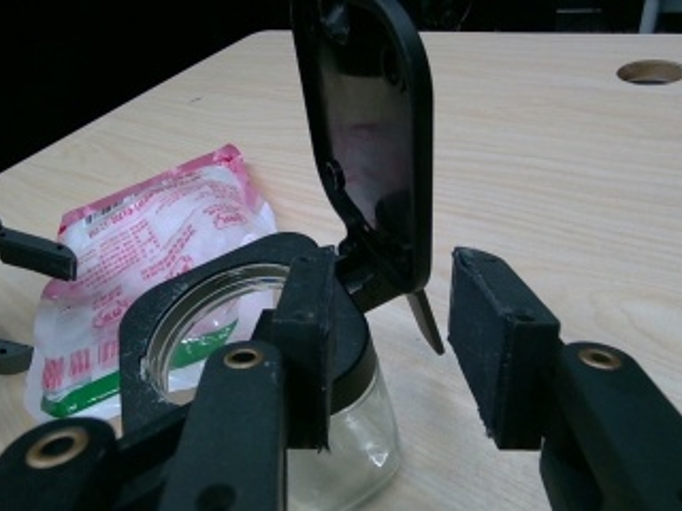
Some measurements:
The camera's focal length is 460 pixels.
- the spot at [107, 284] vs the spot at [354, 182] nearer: The spot at [354, 182].
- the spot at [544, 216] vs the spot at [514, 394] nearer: The spot at [514, 394].
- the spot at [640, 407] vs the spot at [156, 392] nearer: The spot at [640, 407].
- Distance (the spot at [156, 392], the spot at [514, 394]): 3.5 in.
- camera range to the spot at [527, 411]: 3.0 in.
